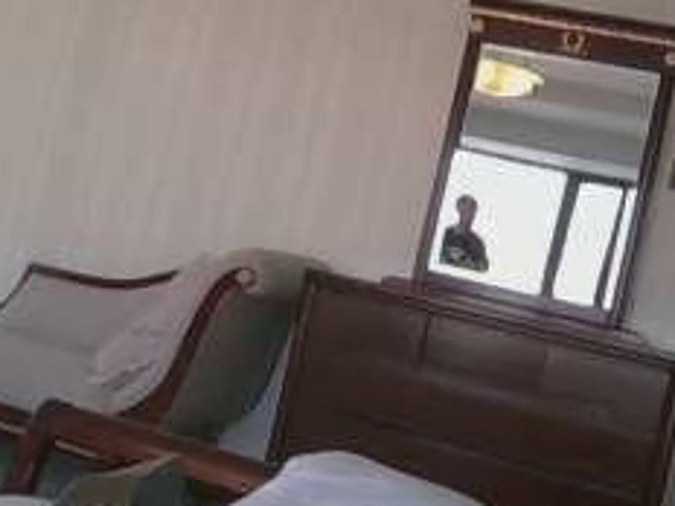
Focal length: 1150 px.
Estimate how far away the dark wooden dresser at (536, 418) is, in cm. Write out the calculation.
Actual span ≈ 111.0 cm
Edges: (289, 362), (674, 450)
Apparent span = sqrt((674 - 289)^2 + (450 - 362)^2) = 395 px
Depth = focal length * actual span / apparent span = 1150 * 111.0 / 395 = 323.2 cm
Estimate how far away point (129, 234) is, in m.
3.993
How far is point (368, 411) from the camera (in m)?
3.276
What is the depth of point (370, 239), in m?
3.787
